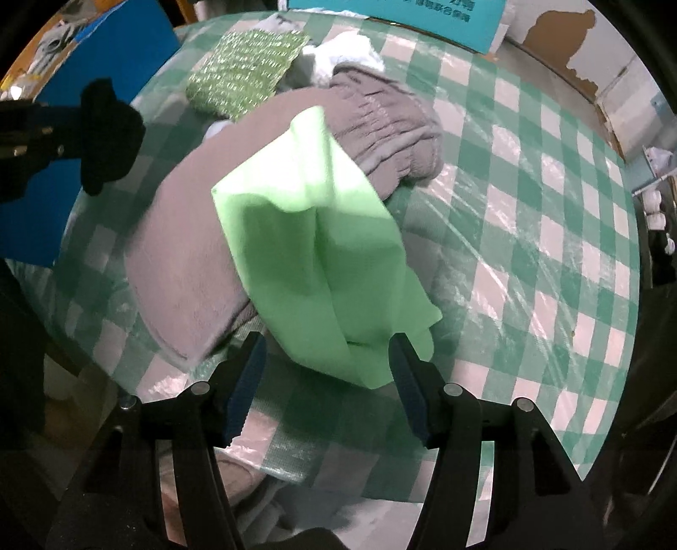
range to the light green cloth @ (x=321, y=262) - 122 mm
